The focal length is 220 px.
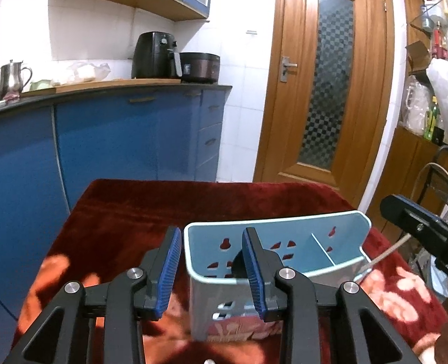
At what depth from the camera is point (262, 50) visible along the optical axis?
4.125 feet

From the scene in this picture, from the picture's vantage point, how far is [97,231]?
10.94 inches

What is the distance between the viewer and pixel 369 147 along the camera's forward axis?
1230 millimetres

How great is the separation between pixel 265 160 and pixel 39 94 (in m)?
1.42

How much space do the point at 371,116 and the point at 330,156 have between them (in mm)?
429

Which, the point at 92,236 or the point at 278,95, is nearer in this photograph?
the point at 92,236

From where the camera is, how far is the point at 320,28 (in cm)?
105.3

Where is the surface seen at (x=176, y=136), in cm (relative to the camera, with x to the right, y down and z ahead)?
(-23.3, -22.4, 102.7)

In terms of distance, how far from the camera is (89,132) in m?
0.54

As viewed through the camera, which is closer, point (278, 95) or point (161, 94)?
point (161, 94)

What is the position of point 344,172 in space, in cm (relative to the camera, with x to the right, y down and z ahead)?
(86.2, -6.3, 137.0)

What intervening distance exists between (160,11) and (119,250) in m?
1.52

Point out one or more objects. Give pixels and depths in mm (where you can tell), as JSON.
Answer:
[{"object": "red patterned cloth", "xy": [134, 213], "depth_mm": 332}, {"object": "thin pale stick", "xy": [385, 255]}, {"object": "pale blue utensil caddy", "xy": [301, 263], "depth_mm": 216}, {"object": "divider", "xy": [323, 248]}]

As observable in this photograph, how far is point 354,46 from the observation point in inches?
39.94

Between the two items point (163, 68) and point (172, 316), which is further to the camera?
point (163, 68)

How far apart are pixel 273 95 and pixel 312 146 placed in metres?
0.44

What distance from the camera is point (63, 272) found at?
0.646 feet

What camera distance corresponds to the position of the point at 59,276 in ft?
0.62
